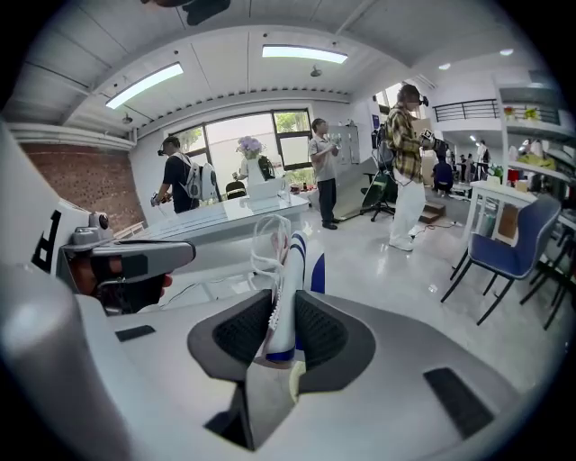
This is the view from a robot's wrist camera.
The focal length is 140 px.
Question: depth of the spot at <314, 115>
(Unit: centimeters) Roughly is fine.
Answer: It's 276 centimeters away.

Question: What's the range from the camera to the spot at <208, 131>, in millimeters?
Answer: Roughly 2644 millimeters.

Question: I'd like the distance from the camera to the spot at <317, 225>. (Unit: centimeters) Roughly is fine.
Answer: 225 centimeters or so.

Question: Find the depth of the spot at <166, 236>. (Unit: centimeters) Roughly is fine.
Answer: That's 32 centimeters.

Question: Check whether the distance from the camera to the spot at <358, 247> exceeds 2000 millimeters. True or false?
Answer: False.

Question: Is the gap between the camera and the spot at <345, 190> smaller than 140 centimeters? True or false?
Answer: False.

